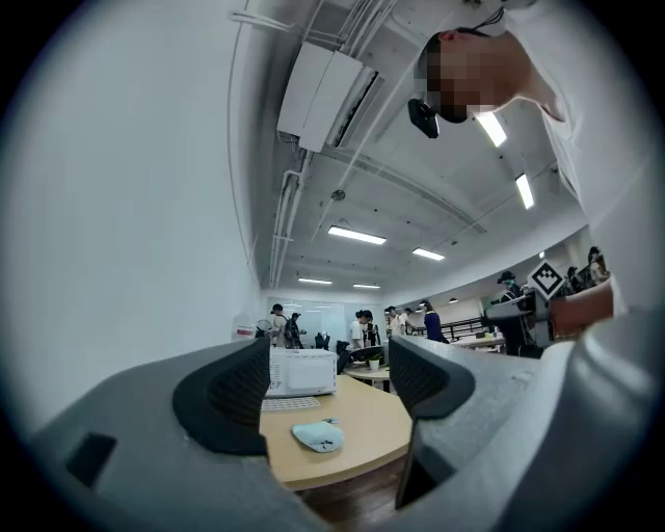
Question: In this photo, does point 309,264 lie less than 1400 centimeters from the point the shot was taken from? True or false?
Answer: true

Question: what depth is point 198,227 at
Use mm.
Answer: ~715 millimeters

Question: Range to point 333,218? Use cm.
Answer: ~383.8 centimeters

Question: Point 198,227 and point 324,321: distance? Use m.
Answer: ~5.646 meters

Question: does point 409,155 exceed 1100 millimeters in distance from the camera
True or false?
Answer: true

